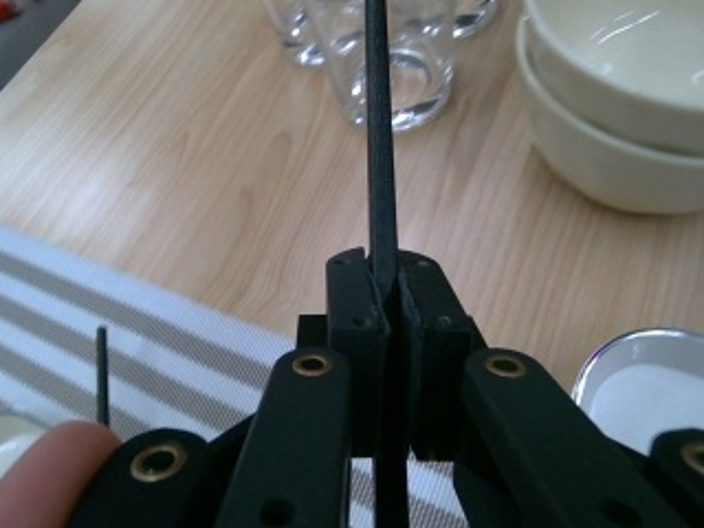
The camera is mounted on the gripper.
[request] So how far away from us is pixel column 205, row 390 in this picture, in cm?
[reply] Its depth is about 21.6cm.
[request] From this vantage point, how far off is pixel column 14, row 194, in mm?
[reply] Estimated at 300mm.
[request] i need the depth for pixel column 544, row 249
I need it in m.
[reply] Looks like 0.216m.
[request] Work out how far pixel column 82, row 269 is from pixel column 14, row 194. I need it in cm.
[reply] Around 9.2cm.
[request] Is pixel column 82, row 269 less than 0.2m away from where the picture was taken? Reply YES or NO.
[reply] NO
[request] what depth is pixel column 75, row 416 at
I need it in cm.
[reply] 22.2cm.
